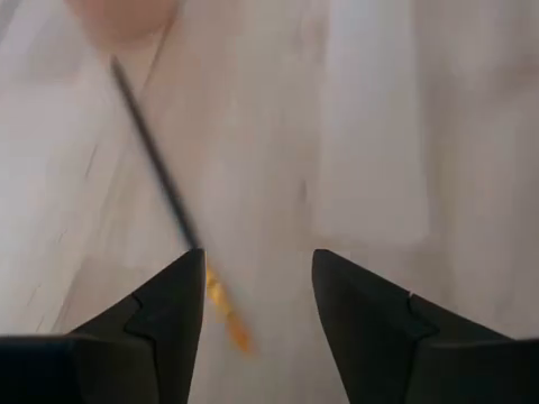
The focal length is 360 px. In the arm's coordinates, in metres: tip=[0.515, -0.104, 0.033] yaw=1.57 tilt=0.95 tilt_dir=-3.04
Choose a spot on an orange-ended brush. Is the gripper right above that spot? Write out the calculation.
Orange-ended brush: pixel (216, 290)
Going straight down, the gripper lands at: (267, 299)
Error right in the image ≈ -0.018 m
Error up in the image ≈ 0.005 m
Image right, in the arm's axes = (cos(yaw), sin(yaw)) = (cos(1.57), sin(1.57)) = (0.001, 1.000)
Image up, in the arm's axes = (-sin(yaw), cos(yaw)) = (-1.000, 0.001)
Move = error right · image right + error up · image up = -0.018 · (0.001, 1.000) + 0.005 · (-1.000, 0.001) = (-0.005, -0.018) m
Goal = tip + move = (0.515, -0.104) + (-0.005, -0.018) = (0.510, -0.122) m
Length of the move = √((-0.005)² + (-0.018)²) = 0.019 m
Lined up (within 0.02 m)? 0.019 < 0.02, so yes
